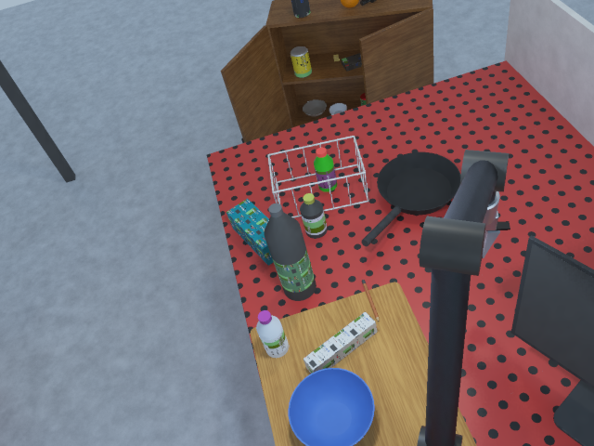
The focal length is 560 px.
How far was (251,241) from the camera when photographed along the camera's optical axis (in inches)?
61.88

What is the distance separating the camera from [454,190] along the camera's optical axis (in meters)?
1.593

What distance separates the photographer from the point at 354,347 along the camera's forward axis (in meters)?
1.332

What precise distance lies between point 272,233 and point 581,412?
2.475 ft

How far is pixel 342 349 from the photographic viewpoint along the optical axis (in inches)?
51.34

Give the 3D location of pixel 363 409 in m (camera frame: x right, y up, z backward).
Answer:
(0.145, -0.406, -1.223)

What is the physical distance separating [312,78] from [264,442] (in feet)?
4.731

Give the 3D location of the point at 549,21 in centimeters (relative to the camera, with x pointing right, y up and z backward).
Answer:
(75.3, 59.8, -165.4)

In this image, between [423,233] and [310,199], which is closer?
[423,233]

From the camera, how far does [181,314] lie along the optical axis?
2.365 meters

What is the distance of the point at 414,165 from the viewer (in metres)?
1.704

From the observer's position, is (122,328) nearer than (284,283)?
No

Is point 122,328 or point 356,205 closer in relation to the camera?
point 356,205

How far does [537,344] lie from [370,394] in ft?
1.197

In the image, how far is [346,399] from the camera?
1.259 meters

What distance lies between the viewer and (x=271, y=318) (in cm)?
128.6

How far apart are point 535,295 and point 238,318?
1.439 m
